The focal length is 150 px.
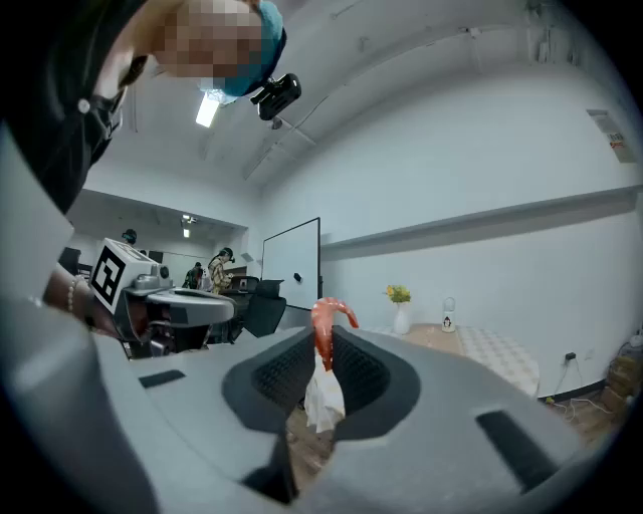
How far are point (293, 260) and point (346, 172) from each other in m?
1.13

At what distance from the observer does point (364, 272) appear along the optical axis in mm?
1407

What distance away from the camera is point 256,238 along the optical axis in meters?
2.97

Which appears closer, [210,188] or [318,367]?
[318,367]

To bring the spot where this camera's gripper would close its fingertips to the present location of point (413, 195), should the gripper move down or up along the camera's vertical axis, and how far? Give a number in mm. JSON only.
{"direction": "up", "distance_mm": 503}

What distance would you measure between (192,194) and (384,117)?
312.4cm

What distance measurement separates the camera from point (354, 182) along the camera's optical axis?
1.43 m

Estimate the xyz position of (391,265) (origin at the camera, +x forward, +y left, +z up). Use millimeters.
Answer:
(1230, -595, -98)

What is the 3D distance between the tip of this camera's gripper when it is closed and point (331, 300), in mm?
25

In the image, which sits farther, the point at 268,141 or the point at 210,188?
the point at 210,188

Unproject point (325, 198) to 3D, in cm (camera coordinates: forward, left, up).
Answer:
(169.2, -3.7, 64.7)

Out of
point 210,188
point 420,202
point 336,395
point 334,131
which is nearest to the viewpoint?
point 336,395

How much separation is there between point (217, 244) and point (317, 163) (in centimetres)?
533.3

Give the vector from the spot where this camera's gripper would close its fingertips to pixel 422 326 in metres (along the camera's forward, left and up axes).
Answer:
(0.808, -0.732, -0.472)

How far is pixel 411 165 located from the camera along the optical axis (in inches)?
40.56

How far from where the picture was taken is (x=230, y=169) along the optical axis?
8.579 feet

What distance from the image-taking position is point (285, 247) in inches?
72.11

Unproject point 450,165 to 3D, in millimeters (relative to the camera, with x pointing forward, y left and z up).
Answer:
(812, -939, 650)

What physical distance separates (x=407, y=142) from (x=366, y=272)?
4.128ft

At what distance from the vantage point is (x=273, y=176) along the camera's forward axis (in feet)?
9.24

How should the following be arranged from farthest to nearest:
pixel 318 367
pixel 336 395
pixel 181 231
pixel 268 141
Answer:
pixel 181 231, pixel 268 141, pixel 318 367, pixel 336 395

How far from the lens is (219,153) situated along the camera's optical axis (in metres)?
2.18

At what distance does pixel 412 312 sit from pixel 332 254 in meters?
1.01

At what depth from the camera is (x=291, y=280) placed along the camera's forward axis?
166.1cm

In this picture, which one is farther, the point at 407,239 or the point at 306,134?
the point at 306,134

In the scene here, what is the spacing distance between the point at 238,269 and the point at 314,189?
2.90 meters

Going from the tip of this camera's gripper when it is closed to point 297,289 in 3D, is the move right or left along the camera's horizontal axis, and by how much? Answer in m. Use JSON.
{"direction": "left", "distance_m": 0.246}
